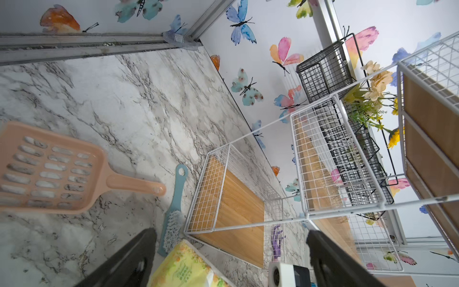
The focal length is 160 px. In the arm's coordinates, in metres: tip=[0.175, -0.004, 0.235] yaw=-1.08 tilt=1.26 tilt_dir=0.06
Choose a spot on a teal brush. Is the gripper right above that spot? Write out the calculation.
Teal brush: at (172, 218)
Going straight down, the gripper lands at: (94, 249)
Gap right in the image ≈ 0.102 m
Gap up in the image ≈ 0.048 m
Image right, in the arm's axes = (cos(yaw), sin(yaw)) = (cos(-1.08), sin(-1.08)) = (0.471, -0.882)
Image up, in the arm's axes = (-sin(yaw), cos(yaw)) = (0.882, 0.471)
Move = gap right × image right + gap up × image up = 0.102 × (0.471, -0.882) + 0.048 × (0.882, 0.471) = (0.090, -0.067) m
New position = tip + move = (0.175, -0.004) + (0.090, -0.067) = (0.265, -0.071) m
Distance to move = √(0.090² + (-0.067)²) = 0.112 m
Lined up (within 0.02 m)? 0.112 ≥ 0.02, so no
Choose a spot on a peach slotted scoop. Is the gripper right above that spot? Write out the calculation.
Peach slotted scoop: at (56, 172)
Going straight down, the gripper lands at: (94, 249)
Gap right in the image ≈ -0.072 m
Gap up in the image ≈ 0.073 m
Image right, in the arm's axes = (cos(yaw), sin(yaw)) = (cos(-1.08), sin(-1.08)) = (0.471, -0.882)
Image up, in the arm's axes = (-sin(yaw), cos(yaw)) = (0.882, 0.471)
Move = gap right × image right + gap up × image up = -0.072 × (0.471, -0.882) + 0.073 × (0.882, 0.471) = (0.030, 0.098) m
New position = tip + move = (0.175, -0.004) + (0.030, 0.098) = (0.205, 0.094) m
Distance to move = √(0.030² + 0.098²) = 0.102 m
Lined up (within 0.02 m)? 0.102 ≥ 0.02, so no
